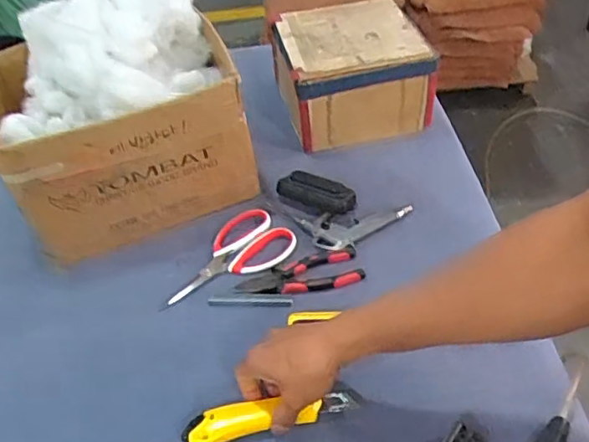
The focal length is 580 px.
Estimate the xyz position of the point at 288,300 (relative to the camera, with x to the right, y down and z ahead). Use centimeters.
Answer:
(-0.7, 9.5, 69.0)

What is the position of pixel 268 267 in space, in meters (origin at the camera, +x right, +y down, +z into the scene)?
(-0.033, 0.058, 0.729)

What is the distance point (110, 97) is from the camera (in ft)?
2.222

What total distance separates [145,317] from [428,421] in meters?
0.342

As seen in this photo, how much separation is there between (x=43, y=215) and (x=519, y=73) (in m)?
1.782

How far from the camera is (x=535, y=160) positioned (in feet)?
6.306

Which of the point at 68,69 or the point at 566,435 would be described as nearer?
the point at 566,435

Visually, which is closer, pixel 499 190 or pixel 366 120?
pixel 366 120

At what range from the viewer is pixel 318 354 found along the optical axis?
49.1 cm

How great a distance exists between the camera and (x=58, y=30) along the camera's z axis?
0.707 m

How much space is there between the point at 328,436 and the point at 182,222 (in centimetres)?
36.1

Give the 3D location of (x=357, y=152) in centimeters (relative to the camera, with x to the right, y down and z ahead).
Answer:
(9.6, -10.4, 88.3)

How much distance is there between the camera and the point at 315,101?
82.9cm

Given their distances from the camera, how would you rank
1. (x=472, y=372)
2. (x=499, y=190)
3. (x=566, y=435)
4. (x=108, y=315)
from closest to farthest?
(x=566, y=435)
(x=472, y=372)
(x=108, y=315)
(x=499, y=190)

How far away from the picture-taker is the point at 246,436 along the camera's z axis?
0.565 meters

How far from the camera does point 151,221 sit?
77.4 centimetres

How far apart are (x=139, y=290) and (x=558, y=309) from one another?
49.1 cm

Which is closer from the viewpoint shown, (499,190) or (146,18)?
(146,18)

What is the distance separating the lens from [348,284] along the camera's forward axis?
701 mm

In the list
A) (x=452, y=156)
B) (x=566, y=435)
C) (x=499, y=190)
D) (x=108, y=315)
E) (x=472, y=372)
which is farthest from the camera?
(x=499, y=190)

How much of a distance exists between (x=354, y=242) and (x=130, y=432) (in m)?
0.343

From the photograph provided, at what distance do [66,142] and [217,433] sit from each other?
357mm

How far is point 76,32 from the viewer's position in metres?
0.703
